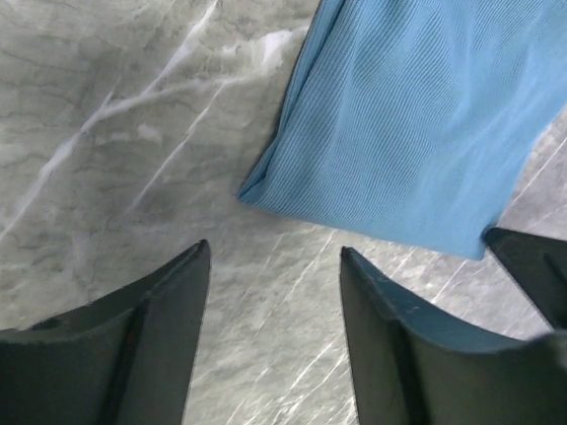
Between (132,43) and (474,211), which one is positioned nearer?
(132,43)

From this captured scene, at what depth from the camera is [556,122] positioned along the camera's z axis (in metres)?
0.31

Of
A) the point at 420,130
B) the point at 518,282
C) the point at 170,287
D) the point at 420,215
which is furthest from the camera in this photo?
the point at 518,282

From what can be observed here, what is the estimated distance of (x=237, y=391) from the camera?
0.764ft

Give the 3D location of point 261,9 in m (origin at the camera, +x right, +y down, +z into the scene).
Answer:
(-0.008, -0.072, 0.140)

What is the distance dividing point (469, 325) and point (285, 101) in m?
0.11

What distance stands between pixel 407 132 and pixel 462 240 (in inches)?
4.19

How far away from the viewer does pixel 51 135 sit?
0.401 feet

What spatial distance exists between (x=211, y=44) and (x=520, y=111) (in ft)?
0.60

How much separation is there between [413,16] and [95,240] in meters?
0.15

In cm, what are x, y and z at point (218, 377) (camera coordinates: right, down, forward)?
(-3.6, 9.1, 21.8)

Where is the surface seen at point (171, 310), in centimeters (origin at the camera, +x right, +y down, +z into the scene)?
(-2.9, 2.5, 10.3)

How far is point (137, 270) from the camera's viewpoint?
0.16 metres

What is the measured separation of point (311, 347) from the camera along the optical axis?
0.26 m

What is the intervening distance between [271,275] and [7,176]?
122 millimetres

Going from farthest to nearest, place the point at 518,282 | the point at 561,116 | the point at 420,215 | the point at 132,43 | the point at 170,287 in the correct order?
1. the point at 561,116
2. the point at 518,282
3. the point at 420,215
4. the point at 132,43
5. the point at 170,287

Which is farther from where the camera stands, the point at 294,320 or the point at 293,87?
the point at 294,320

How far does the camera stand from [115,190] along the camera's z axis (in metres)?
0.14

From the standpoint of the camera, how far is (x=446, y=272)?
12.46 inches

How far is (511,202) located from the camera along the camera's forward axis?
32.6 centimetres

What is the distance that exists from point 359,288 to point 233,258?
0.09 m

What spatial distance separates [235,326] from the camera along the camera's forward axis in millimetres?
207

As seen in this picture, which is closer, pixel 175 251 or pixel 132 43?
pixel 132 43
